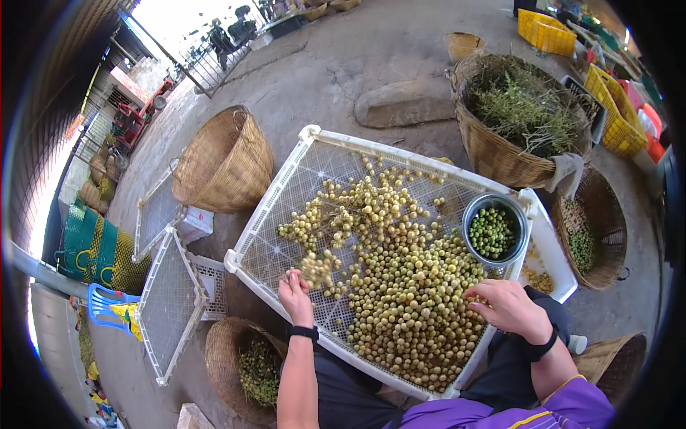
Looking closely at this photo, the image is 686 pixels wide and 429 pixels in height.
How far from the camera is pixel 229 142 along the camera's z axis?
1.266m

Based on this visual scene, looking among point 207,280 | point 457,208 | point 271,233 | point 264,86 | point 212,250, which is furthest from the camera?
point 264,86

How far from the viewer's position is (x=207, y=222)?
4.302 feet

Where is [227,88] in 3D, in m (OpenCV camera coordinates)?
(-1.507, -1.610, 2.227)

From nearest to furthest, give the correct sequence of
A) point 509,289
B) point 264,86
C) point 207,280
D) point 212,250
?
point 509,289, point 207,280, point 212,250, point 264,86

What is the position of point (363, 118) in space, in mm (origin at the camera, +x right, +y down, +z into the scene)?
(111, -525, 1145)

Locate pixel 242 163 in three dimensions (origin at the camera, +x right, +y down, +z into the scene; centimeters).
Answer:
(-44.7, -21.7, 87.9)

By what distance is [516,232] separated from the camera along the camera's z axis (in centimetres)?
44.4

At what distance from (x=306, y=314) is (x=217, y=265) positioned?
3.170 ft

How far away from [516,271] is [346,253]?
46.7 centimetres

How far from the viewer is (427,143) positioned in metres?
0.979

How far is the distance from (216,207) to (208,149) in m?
0.527

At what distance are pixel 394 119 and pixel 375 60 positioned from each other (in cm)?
72.0

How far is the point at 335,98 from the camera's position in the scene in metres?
1.338

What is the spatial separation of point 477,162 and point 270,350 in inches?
44.08

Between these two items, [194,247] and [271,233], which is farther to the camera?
[194,247]

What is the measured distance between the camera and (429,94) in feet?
3.393

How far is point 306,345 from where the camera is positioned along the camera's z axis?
37.3 centimetres

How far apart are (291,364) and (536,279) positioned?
34.64 inches

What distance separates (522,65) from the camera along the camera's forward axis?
20.63 inches

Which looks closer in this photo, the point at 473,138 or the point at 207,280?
the point at 473,138

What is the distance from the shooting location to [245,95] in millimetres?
1900

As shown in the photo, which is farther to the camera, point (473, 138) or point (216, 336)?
point (216, 336)
